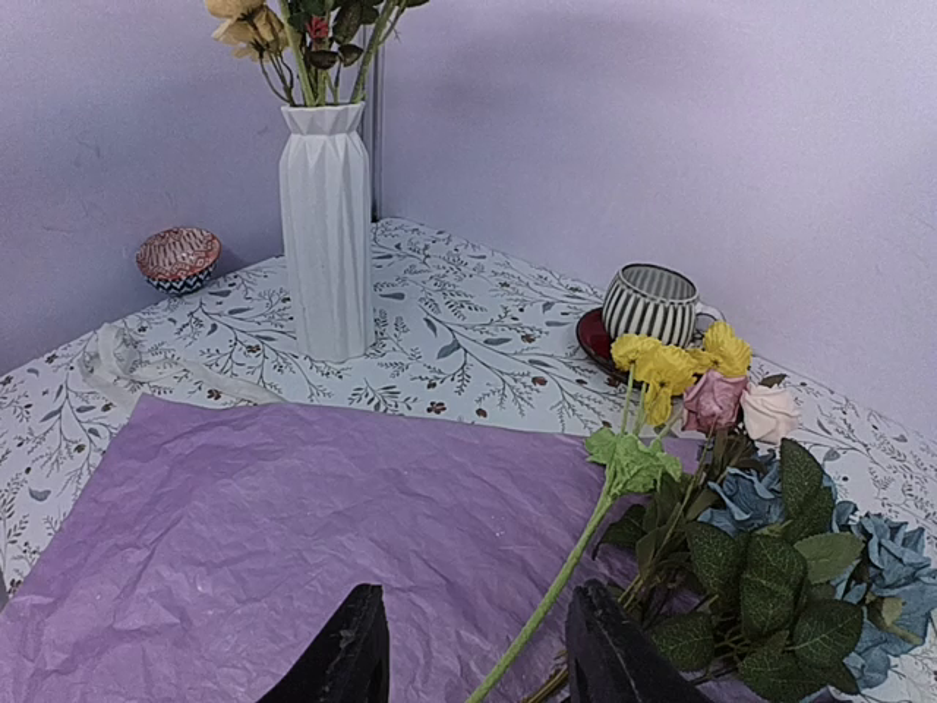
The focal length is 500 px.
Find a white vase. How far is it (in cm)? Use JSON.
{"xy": [324, 164], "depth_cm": 37.1}
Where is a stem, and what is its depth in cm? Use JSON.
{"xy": [606, 501], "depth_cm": 31.2}
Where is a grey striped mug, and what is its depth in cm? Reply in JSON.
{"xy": [652, 300], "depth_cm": 45.3}
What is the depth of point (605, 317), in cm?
50.1
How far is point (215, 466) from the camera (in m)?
0.339
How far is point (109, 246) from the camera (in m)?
0.525
